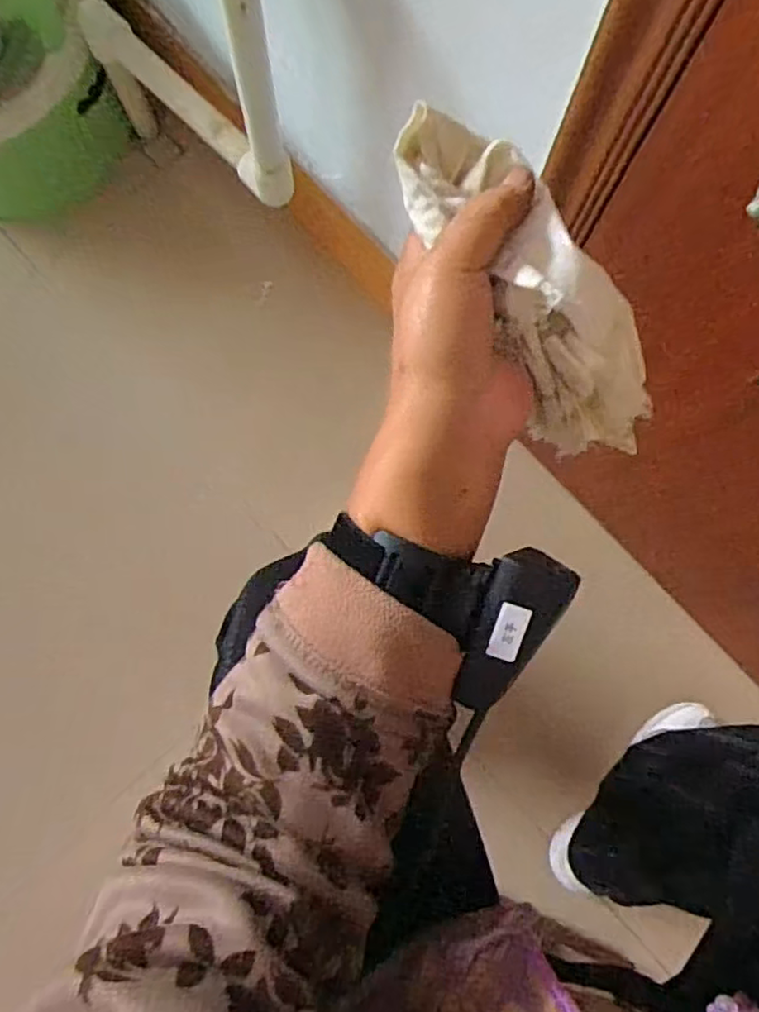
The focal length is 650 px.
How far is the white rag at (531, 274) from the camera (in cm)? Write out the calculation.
Opposite edges: (421, 101), (623, 453)
Real span ≈ 18.0 cm
Span in pixels = sqrt((623 - 421)^2 + (453 - 101)^2) = 406 px
Depth = focal length * real span / span in pixels = 650 * 18.0 / 406 = 28.8 cm
